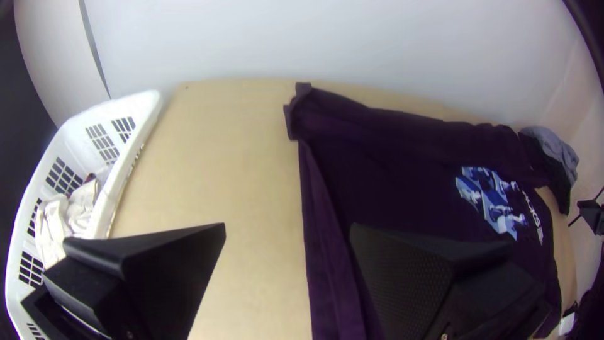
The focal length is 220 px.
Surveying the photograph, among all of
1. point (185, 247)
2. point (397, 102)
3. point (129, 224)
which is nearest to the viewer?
point (185, 247)

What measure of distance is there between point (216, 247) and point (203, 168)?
0.611 feet

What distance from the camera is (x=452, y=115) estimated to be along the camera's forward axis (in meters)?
0.386

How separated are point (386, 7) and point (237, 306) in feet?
1.917

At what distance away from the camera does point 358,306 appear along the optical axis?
0.557 ft

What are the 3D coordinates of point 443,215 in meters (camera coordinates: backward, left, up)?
(-0.230, -0.207, -0.055)

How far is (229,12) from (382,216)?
19.41 inches

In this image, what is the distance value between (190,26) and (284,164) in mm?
423

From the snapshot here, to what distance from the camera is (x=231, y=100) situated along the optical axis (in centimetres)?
34.7

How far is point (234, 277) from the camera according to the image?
18.6 centimetres

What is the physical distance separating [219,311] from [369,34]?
1.852ft

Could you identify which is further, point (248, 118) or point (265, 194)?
point (248, 118)

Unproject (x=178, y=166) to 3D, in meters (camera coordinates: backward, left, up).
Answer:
(-0.260, 0.142, 0.010)

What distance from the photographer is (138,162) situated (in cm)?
25.9

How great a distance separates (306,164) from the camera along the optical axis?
0.879 feet

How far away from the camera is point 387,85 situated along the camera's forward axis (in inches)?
19.54

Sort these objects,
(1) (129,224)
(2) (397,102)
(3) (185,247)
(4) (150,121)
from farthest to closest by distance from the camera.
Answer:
1. (2) (397,102)
2. (4) (150,121)
3. (1) (129,224)
4. (3) (185,247)

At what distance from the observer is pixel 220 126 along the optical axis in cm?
30.7

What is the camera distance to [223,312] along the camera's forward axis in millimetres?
165

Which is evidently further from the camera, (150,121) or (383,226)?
(150,121)

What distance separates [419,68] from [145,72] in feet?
2.475

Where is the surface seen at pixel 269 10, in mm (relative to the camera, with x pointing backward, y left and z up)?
(-371, 37, 354)

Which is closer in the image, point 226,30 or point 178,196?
point 178,196
